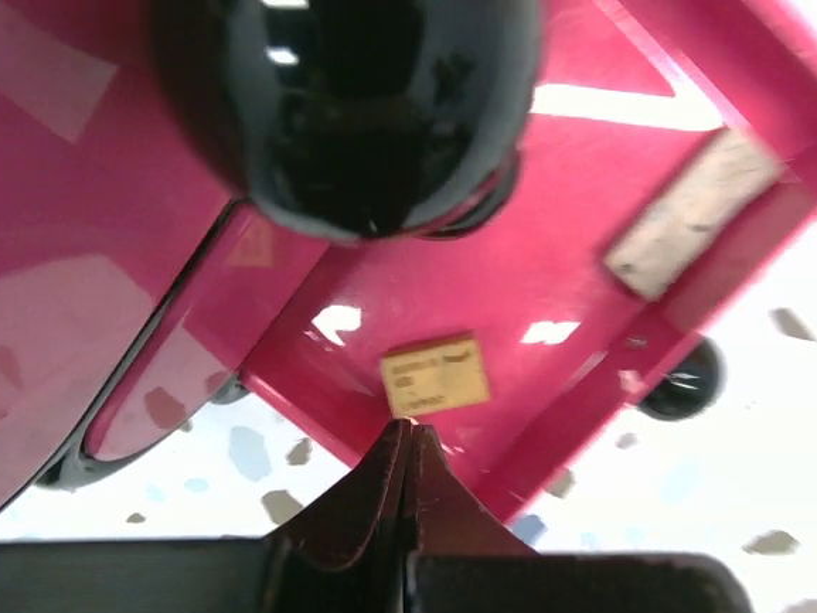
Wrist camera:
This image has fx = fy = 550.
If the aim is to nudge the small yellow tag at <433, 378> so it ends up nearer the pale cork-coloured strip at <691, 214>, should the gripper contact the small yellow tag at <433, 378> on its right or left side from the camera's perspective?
left
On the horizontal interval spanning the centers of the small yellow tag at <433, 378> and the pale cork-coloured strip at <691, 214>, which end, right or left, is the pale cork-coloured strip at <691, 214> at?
right
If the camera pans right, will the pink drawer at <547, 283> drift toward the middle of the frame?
yes
